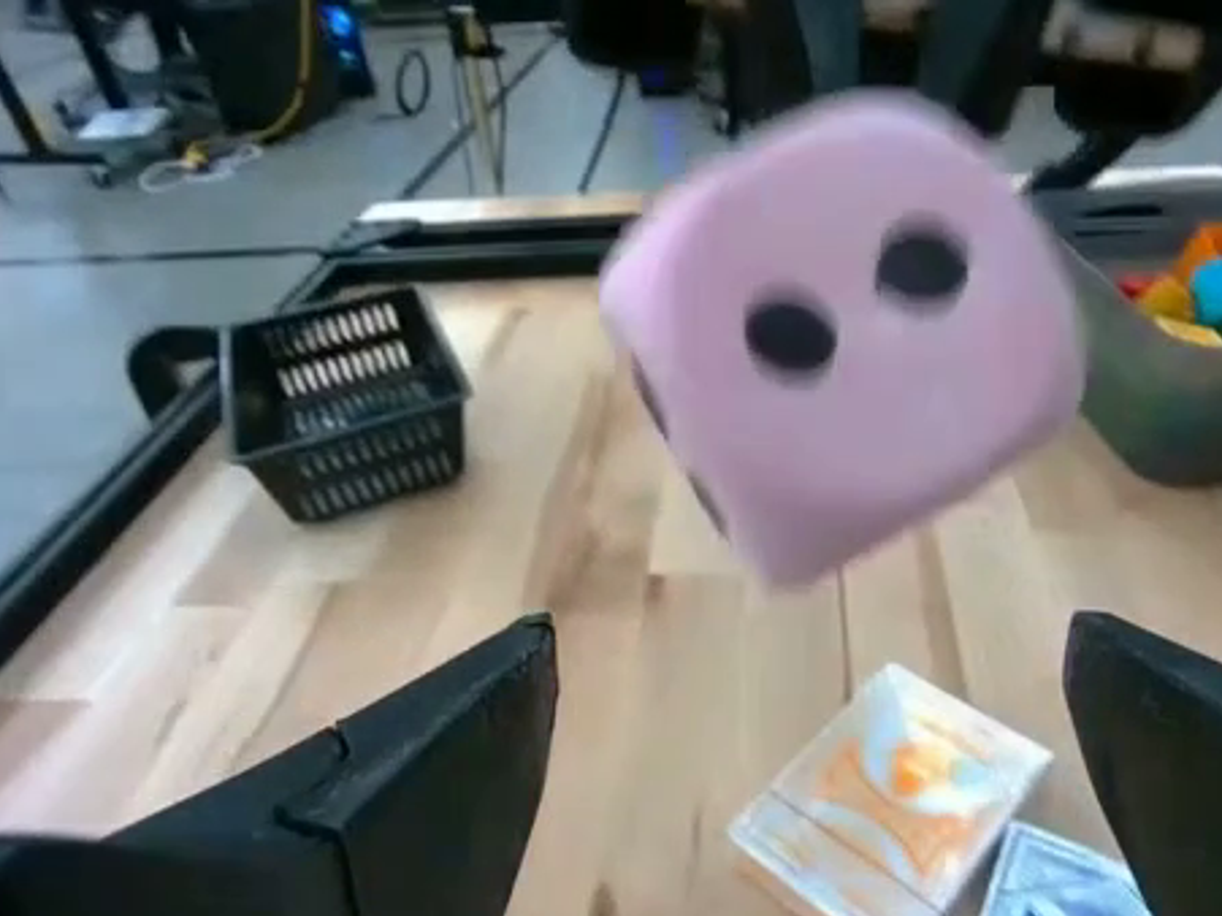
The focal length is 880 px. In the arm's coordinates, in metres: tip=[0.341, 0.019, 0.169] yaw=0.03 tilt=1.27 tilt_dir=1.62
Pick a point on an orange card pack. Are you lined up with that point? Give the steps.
Orange card pack: at (865, 836)
Spot straight below the gripper: below the picture
Offset right in the picture ≈ 0.019 m
Offset up in the picture ≈ 0.075 m
Picture right, in the arm's axes = (cos(yaw), sin(yaw)) = (cos(0.03), sin(0.03)) = (1.000, 0.030)
Picture up, in the arm's axes = (-sin(yaw), cos(yaw)) = (-0.030, 1.000)
Move = offset right · picture right + offset up · picture up = 0.019 · (1.000, 0.030) + 0.075 · (-0.030, 1.000) = (0.017, 0.076) m
New position = tip + move = (0.341, 0.019) + (0.017, 0.076) = (0.358, 0.095) m
Distance to move = √(0.017² + 0.076²) = 0.078 m
Lined up (within 0.02 m)? 0.078 ≥ 0.02, so no
